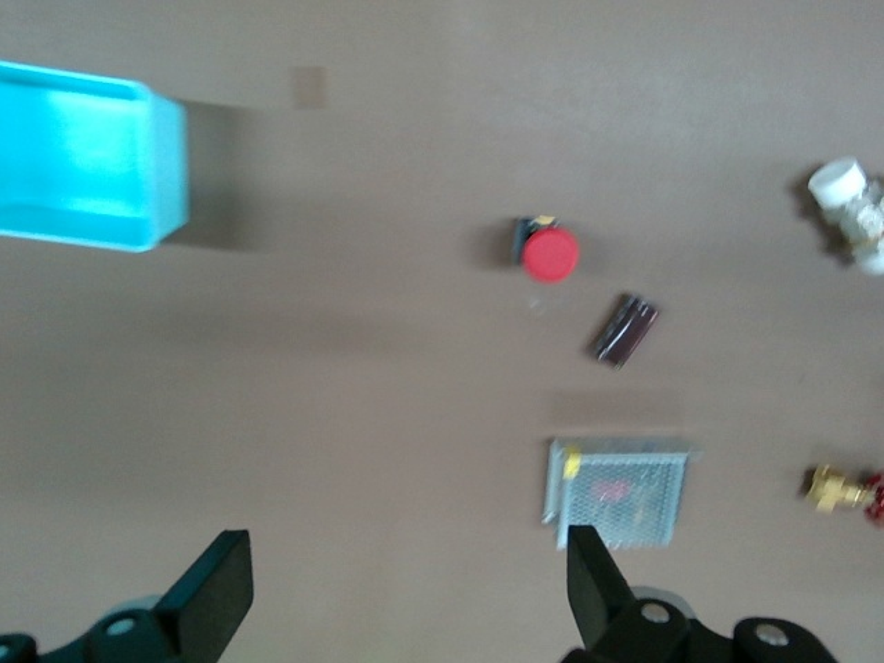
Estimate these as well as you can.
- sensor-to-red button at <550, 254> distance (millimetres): 372
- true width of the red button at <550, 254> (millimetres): 39
